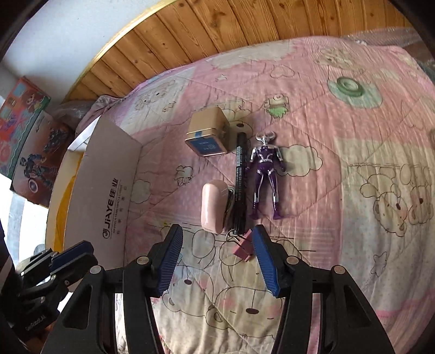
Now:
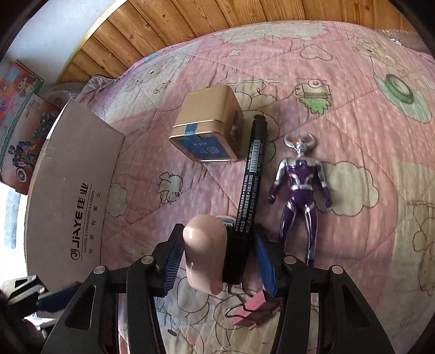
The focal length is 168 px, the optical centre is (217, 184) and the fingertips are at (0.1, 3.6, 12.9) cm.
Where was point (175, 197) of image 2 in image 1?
[188, 180]
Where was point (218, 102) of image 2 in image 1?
[213, 117]
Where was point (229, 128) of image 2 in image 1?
[221, 132]
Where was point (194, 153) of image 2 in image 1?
[200, 150]
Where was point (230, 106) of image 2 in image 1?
[220, 119]
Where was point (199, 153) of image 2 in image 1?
[203, 149]
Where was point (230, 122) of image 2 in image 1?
[221, 129]
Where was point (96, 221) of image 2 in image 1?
[123, 208]
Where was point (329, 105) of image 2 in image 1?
[286, 111]
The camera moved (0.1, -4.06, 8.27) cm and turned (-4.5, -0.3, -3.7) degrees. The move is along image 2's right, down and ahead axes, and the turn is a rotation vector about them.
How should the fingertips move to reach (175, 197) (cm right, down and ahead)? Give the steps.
Match in image 1: (188, 180)
Lens distortion: small
With the camera's turn undone = (188, 180) rotated by (4.5, 0.3, 3.7) degrees = (189, 165)
Shift in y = 165 - 197 = -32 px
Pixels from centre = 165 - 184 = -19 px
Depth = (focal length * move down - pixels from centre * move ahead) / shift = (168 * (-4.06) - (-19) * 8.27) / (-32) = (-682.08 - (-157.13)) / (-32) = -524.95 / (-32) = 16.4 cm
Right of the camera = (x - centre x) * depth / focal length = (175 - 217) * 16.4 / 168 = -4.1 cm
Down from the camera = (y - centre y) * depth / focal length = (197 - 184) * 16.4 / 168 = 1.3 cm
From the fingertips = (right, down, depth) - fingertips = (-4.1, 1.3, 16.4) - (0.1, 3.6, 12.9) = (-4.2, -2.3, 3.5) cm
Between the fingers? no
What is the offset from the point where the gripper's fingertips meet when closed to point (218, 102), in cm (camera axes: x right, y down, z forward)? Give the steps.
Match in image 1: (213, 117)
Lens distortion: small
With the camera's turn undone = (213, 117) rotated by (4.5, 0.3, 3.7) degrees = (219, 101)
Shift in x = 219 - 218 = 1 px, too small to triangulate
Estimated depth ≈ 11.7 cm
Right of the camera ≈ 0.1 cm
Down from the camera ≈ -6.2 cm
From the fingertips = (right, down, depth) - fingertips = (0.1, -6.2, 11.7) - (0.1, 3.6, 12.9) = (0.0, -9.8, -1.2) cm
Between the fingers? no
